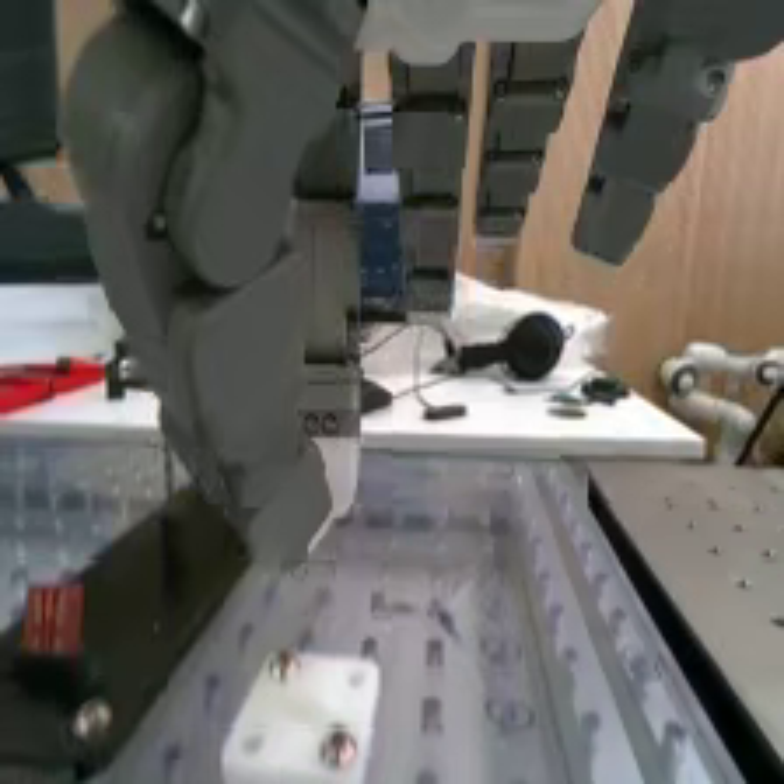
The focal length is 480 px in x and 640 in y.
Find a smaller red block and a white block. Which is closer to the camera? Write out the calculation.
Smaller red block: pixel (54, 621), depth ≈ 15.4 cm
White block: pixel (292, 743), depth ≈ 13.3 cm
Comparison: 13.3 < 15.4
Closer: white block
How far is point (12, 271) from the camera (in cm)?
107.5
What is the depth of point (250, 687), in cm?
16.1
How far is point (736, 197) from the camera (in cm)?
228.8
